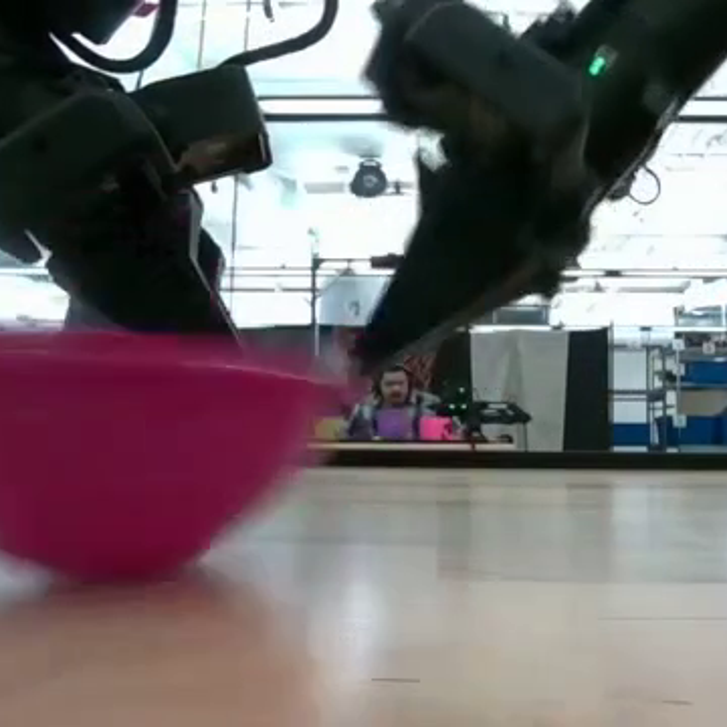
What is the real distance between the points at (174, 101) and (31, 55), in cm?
5.9
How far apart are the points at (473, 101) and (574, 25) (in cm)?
9.9
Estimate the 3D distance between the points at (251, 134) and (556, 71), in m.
0.172
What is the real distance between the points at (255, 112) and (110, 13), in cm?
6.9
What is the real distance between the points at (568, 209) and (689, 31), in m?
0.074
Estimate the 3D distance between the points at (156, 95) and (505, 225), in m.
0.165
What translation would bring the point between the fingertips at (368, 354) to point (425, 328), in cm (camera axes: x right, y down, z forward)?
2.3, -1.0, -1.4
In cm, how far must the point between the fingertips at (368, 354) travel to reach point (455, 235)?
5.9
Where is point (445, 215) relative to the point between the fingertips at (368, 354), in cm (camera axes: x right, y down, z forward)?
3.1, -5.2, -1.9
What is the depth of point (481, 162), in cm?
22.6
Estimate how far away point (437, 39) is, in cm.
17.6
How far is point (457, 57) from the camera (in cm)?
17.5
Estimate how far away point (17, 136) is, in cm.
20.2
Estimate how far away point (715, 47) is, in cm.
24.6
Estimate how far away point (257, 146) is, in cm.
31.1
